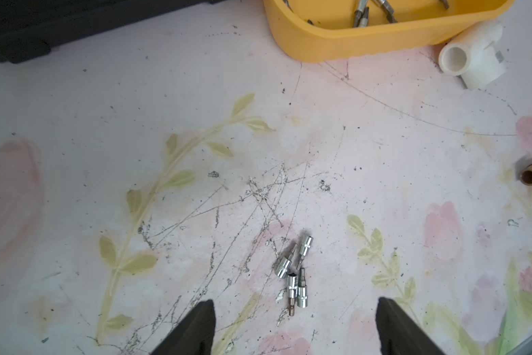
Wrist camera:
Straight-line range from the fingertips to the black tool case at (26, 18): 9.8 inches.
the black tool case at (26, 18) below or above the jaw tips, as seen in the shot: Above.
